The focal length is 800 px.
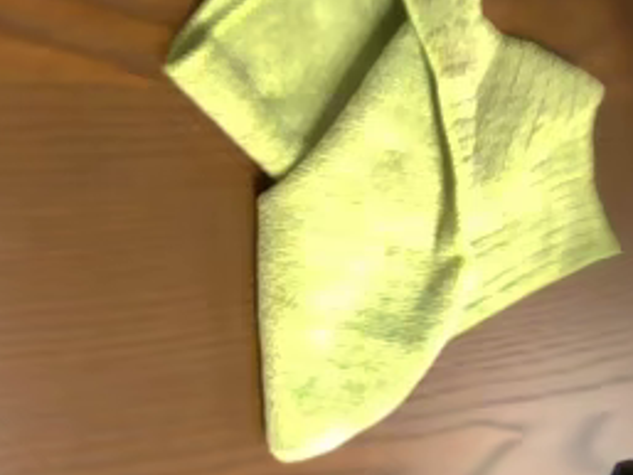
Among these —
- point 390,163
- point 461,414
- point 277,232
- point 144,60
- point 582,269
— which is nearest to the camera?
point 144,60

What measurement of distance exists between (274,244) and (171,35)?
96 millimetres

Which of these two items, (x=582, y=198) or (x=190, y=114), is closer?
(x=190, y=114)

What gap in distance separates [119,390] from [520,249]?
22.4 cm

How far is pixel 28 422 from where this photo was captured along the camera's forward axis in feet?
0.927

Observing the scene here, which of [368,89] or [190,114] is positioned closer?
[190,114]

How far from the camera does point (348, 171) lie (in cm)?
34.9

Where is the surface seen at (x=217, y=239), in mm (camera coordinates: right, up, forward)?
(-41, -1, 321)

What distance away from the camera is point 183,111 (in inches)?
11.99

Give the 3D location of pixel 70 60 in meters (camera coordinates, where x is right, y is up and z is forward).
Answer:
(-0.088, 0.063, 0.274)

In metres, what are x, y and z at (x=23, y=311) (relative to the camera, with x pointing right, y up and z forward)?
(-0.105, -0.027, 0.276)

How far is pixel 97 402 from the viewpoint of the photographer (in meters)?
0.299

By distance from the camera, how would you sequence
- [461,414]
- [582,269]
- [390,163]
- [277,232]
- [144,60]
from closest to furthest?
[144,60], [277,232], [390,163], [461,414], [582,269]

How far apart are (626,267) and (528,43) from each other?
6.42 inches

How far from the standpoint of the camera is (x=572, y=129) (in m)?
0.418

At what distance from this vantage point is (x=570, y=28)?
1.419 feet

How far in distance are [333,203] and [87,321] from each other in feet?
0.384

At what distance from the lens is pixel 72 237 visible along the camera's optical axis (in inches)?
11.17

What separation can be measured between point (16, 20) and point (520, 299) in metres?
0.291

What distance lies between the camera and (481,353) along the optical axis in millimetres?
424

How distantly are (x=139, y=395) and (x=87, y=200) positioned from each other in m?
0.080

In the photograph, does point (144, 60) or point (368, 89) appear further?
point (368, 89)

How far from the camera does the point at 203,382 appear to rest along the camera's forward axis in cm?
32.6
